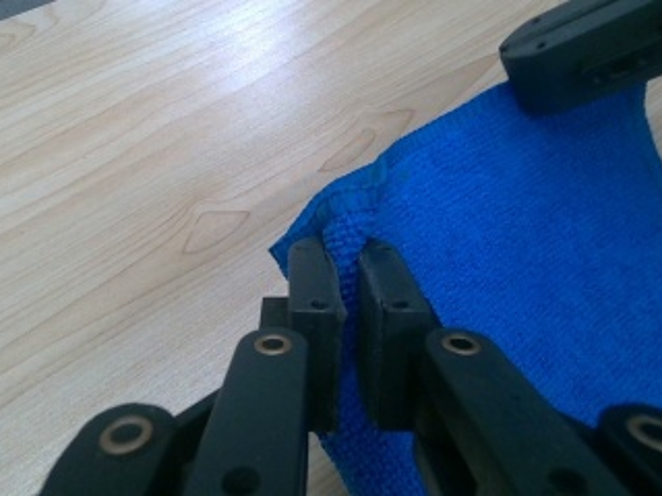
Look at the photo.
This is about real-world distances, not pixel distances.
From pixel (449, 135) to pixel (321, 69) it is 5 inches.
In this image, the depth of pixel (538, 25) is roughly 6 inches.
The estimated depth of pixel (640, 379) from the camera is 6 inches.
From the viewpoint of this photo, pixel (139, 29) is 9 inches away.
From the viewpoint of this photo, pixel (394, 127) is 8 inches away.
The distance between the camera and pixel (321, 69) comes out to 9 inches.
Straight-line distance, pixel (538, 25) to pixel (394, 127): 3 inches.
